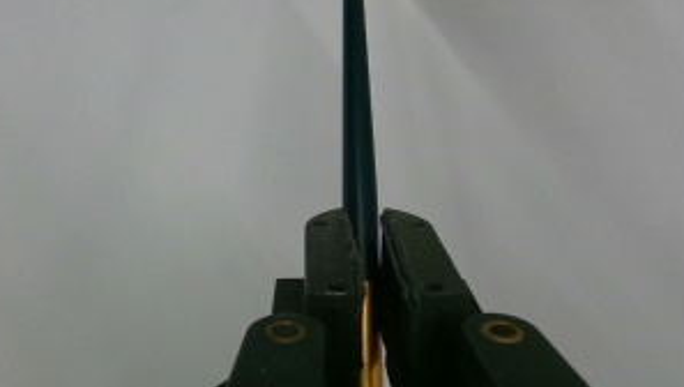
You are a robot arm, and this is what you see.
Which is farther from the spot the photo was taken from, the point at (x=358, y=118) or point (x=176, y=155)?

Point (x=176, y=155) is more distant.

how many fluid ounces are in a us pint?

16 fluid ounces

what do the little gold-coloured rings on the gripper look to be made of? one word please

metal

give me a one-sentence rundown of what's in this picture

a black two-fingered gripper is holding a thin dark stick-like object with a gold-coloured lower part, against a plain pale grey background.

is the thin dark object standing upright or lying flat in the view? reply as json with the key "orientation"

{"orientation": "upright"}

